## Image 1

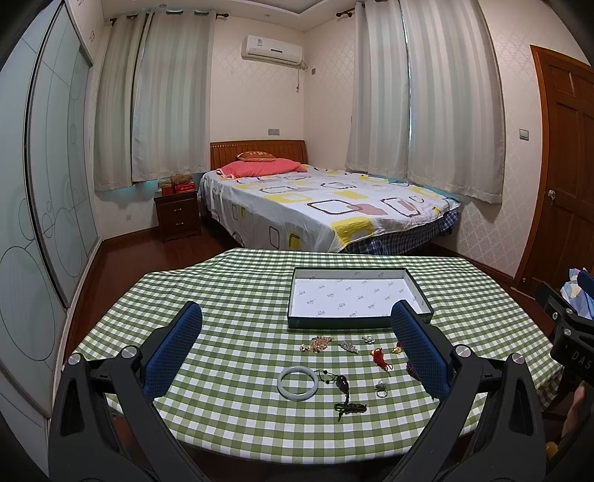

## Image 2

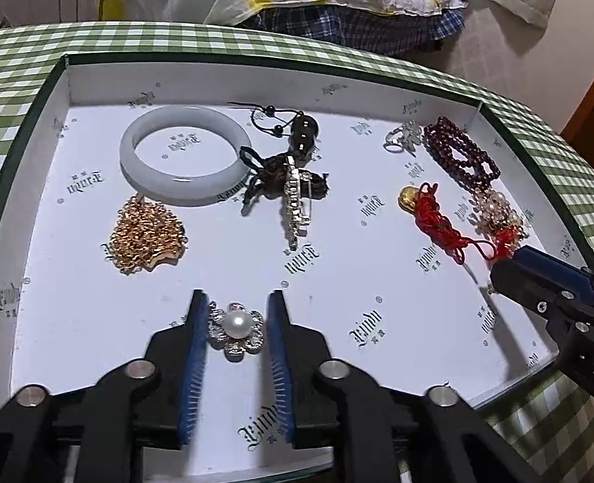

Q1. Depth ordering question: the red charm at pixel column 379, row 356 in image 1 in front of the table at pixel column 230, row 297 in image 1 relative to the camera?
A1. Yes

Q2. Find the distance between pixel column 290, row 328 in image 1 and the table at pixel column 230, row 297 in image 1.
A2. 18.8 centimeters

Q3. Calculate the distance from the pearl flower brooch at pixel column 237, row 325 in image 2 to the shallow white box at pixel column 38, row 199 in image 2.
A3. 10.8 centimeters

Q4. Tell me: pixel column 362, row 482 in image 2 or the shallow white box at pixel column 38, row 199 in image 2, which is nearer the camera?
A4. Pixel column 362, row 482 in image 2

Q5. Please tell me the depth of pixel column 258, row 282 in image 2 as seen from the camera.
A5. 14.6 centimeters

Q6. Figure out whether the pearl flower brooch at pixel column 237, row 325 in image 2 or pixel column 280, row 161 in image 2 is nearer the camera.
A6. The pearl flower brooch at pixel column 237, row 325 in image 2

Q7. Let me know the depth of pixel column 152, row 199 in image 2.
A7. 15.4 centimeters

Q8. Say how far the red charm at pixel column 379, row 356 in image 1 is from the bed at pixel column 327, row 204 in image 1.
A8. 87.2 centimeters

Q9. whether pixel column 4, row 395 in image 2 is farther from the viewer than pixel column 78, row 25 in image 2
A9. No

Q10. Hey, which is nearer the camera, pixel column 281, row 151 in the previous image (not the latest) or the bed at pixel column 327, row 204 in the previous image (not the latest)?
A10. The bed at pixel column 327, row 204 in the previous image (not the latest)

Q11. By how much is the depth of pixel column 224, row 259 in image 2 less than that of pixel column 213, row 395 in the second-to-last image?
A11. 14.7 centimeters

